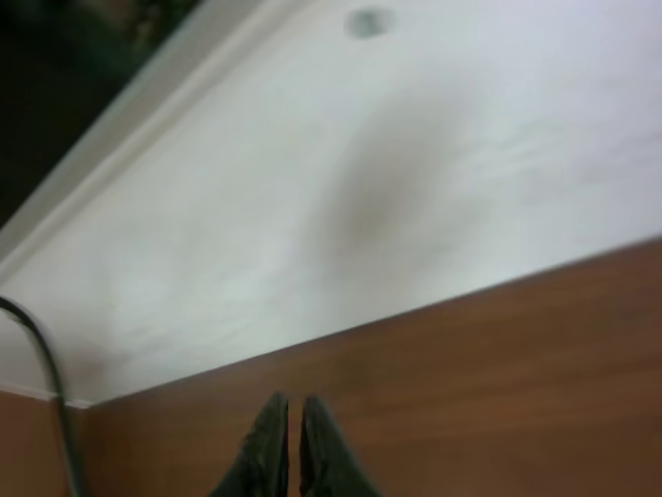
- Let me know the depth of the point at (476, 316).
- Approx. 501 mm
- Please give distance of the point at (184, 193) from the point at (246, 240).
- Approx. 84 mm
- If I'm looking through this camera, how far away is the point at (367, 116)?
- Approx. 311 mm
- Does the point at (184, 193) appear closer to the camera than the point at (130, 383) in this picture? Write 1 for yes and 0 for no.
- 1
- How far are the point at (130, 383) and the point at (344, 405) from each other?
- Approx. 506 mm
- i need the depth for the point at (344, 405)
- Approx. 558 mm
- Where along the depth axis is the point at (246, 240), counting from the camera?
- Approx. 437 mm
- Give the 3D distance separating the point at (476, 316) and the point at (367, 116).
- Approx. 285 mm
